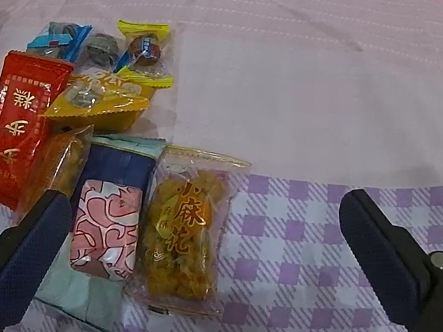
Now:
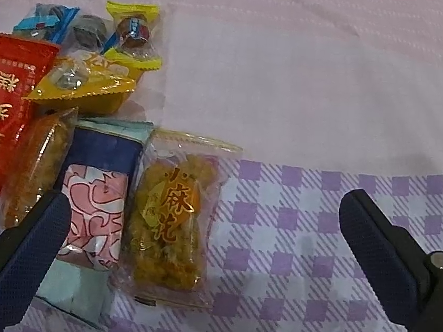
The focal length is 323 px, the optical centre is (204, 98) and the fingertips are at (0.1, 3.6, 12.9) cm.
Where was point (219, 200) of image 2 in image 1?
[229, 213]
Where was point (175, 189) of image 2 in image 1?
[188, 203]
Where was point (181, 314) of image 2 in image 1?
[192, 322]
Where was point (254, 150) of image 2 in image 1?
[261, 165]
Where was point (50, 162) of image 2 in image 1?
[66, 177]
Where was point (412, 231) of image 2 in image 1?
[414, 236]
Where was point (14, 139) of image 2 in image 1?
[30, 154]
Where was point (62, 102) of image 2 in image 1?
[77, 119]
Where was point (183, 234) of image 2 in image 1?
[195, 246]
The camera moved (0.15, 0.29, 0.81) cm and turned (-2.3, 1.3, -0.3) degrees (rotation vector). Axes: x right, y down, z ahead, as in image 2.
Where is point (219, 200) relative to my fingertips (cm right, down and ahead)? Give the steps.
In image 1: (229, 213)
Lens distortion: small
Corrected for the turn = (229, 213) rotated by (2.3, -1.3, 0.3) degrees = (221, 199)
Parallax in x = 221 - 219 = 2 px, too small to triangulate
Depth ≈ 17.3 cm
Right of the camera ≈ 0.8 cm
Down from the camera ≈ 5.7 cm
From the fingertips = (right, down, depth) - fingertips = (0.8, 5.7, 17.3) - (0.1, 3.6, 12.9) = (0.7, 2.1, 4.4) cm
Would closing now pinch that exact spot? no
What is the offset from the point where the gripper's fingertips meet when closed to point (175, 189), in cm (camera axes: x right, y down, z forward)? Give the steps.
In image 1: (188, 203)
Lens distortion: small
Corrected for the turn = (188, 203) rotated by (2.3, -1.3, 0.3) degrees = (180, 189)
Parallax in x = 180 - 175 = 5 px, too small to triangulate
Depth ≈ 15.5 cm
Right of the camera = (x - centre x) × depth / focal length = (175 - 204) × 15.5 / 323 = -1.4 cm
Down from the camera = (y - centre y) × depth / focal length = (189 - 98) × 15.5 / 323 = 4.4 cm
From the fingertips = (right, down, depth) - fingertips = (-1.4, 4.4, 15.5) - (0.1, 3.6, 12.9) = (-1.5, 0.8, 2.6) cm
Would closing now pinch that exact spot? no
